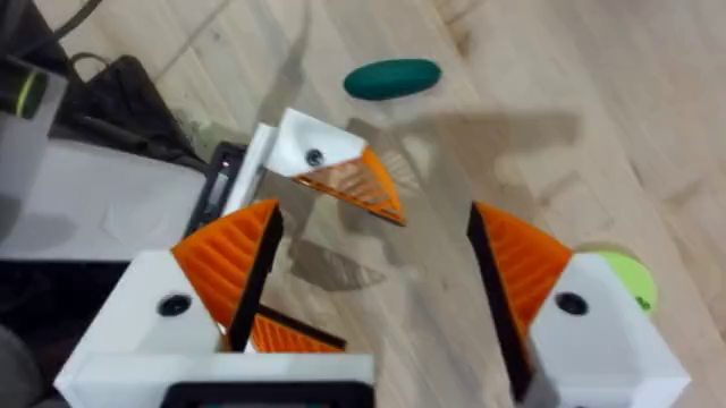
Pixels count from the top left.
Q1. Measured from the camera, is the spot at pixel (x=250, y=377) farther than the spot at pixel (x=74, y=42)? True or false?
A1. False.

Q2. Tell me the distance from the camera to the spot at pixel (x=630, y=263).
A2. Around 38.3 cm.

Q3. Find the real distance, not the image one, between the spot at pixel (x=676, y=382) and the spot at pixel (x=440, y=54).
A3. Around 34.9 cm.

